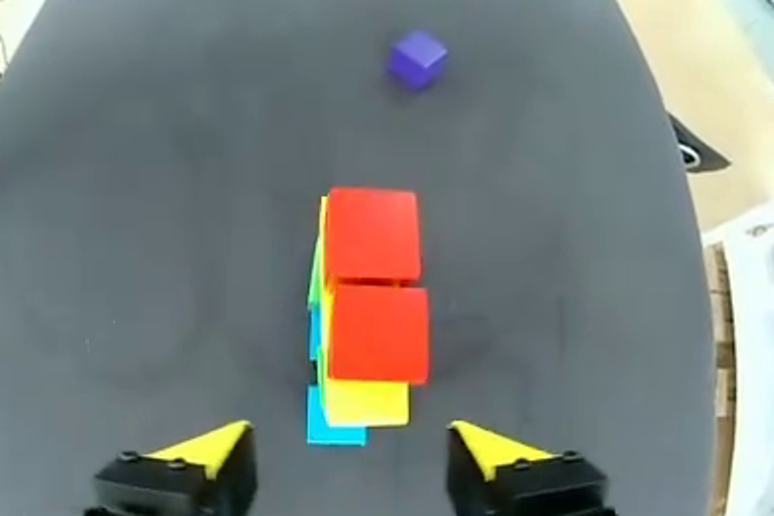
Trimming the image from the top edge downward, which of the purple cube at 417,58 or the red cube at 378,320 stays visible longer?
The red cube
Which of the red cube at 378,320 or the purple cube at 417,58 sits with a smaller gap to the image's lower border?
The red cube
